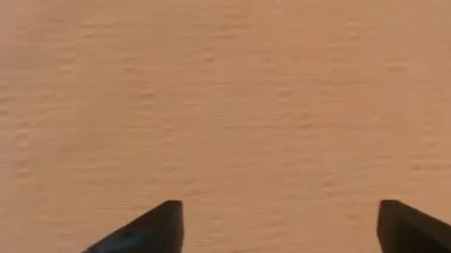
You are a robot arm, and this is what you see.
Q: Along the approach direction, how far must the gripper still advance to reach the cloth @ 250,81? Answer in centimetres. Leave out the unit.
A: 11.4
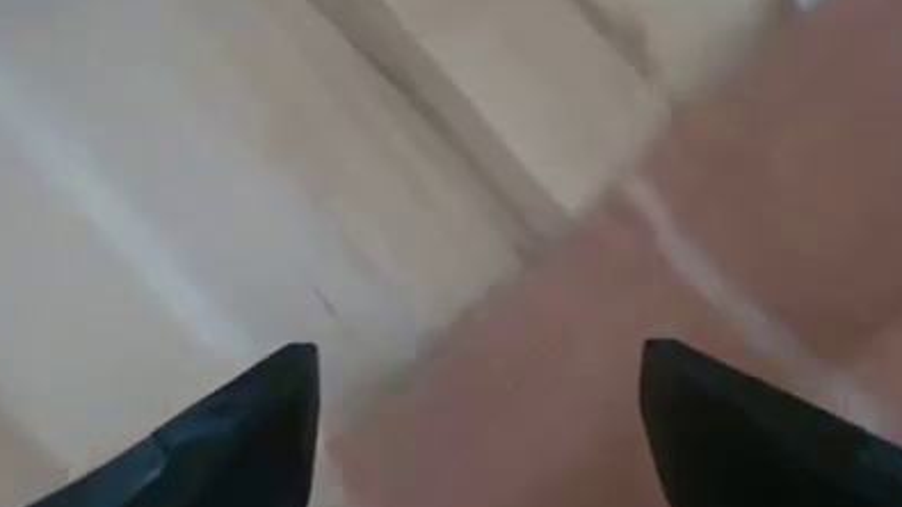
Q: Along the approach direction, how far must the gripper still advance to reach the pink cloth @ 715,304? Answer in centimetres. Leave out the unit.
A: 6.8
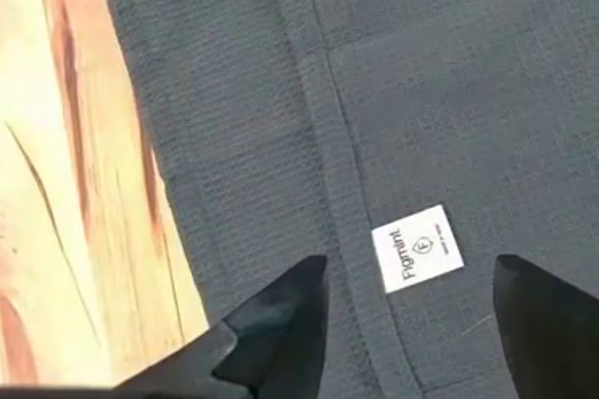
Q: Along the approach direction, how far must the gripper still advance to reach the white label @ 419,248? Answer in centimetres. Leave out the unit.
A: 8.9
